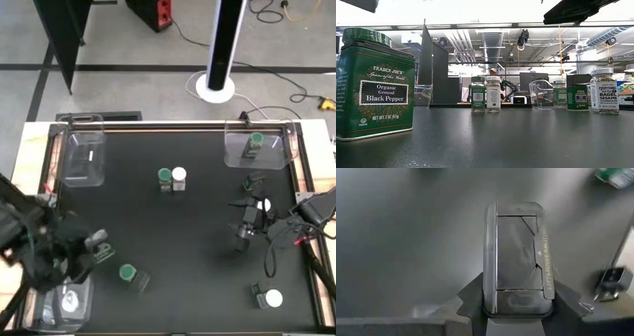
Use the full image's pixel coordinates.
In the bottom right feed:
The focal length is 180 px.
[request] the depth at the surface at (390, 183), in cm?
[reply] 34.9 cm
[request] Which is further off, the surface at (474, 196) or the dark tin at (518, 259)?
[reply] The surface at (474, 196)
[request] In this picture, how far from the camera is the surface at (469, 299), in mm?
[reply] 70 mm
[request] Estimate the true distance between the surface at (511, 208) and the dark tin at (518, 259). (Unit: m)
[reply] 0.026 m
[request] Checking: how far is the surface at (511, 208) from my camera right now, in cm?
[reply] 9.0 cm
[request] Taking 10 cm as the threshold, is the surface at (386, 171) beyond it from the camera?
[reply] Yes
